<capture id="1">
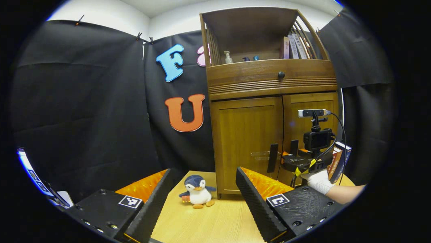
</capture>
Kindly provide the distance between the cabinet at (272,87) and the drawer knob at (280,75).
I'd say 64 millimeters.

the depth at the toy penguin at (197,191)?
Looks like 514 millimeters.

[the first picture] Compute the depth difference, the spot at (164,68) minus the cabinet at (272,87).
by 468 millimeters

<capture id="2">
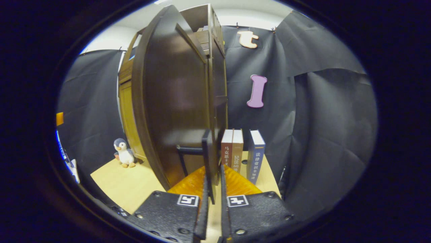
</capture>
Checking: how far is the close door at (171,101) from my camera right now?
I'd estimate 118 millimeters.

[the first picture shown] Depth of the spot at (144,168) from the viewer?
I'd say 772 millimeters.

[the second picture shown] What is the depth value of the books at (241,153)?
Approximately 332 millimeters.

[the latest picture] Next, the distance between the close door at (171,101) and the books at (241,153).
About 289 millimeters.

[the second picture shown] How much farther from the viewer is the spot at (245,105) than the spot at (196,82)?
Something like 667 millimeters.

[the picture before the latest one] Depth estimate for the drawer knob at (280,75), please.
I'd estimate 386 millimeters.

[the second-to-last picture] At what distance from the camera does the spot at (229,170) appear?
Somewhere near 518 millimeters.

